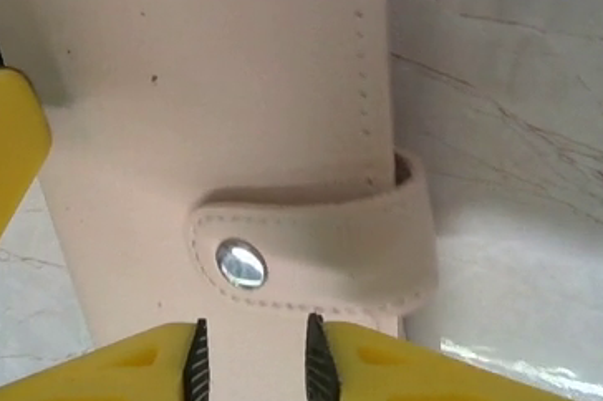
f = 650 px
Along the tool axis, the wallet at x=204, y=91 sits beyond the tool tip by 3 cm.
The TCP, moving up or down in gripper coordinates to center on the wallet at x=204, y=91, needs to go 3 cm up.
